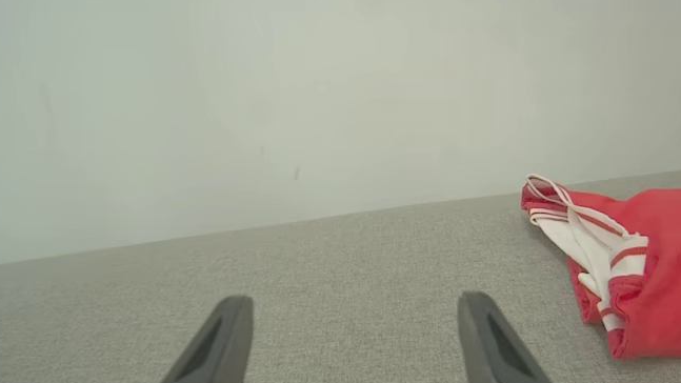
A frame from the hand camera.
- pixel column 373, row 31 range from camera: 58 cm.
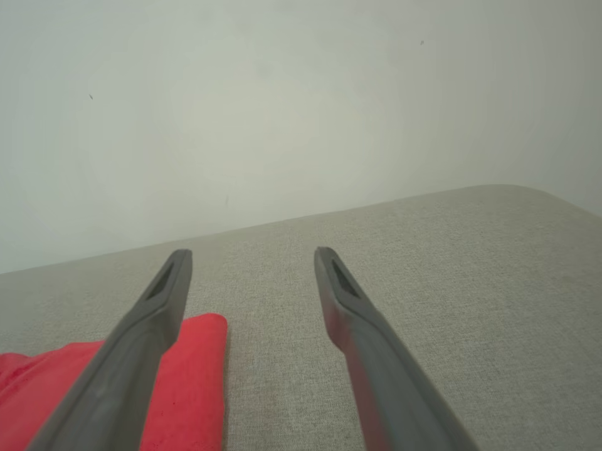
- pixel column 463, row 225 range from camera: 37 cm.
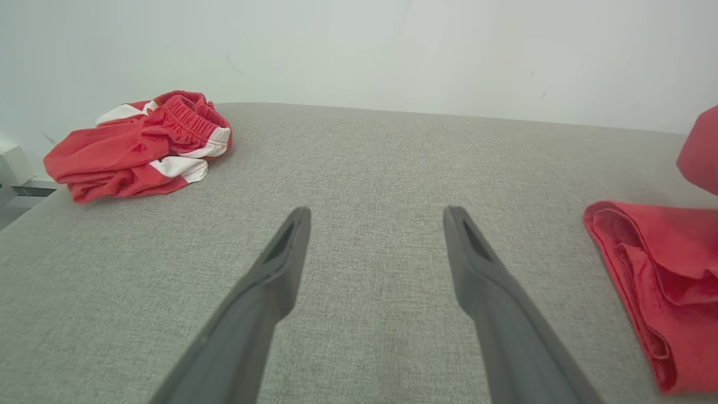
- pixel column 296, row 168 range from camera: 32 cm.
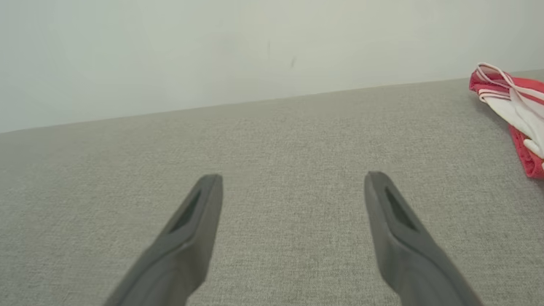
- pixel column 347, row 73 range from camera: 58 cm.
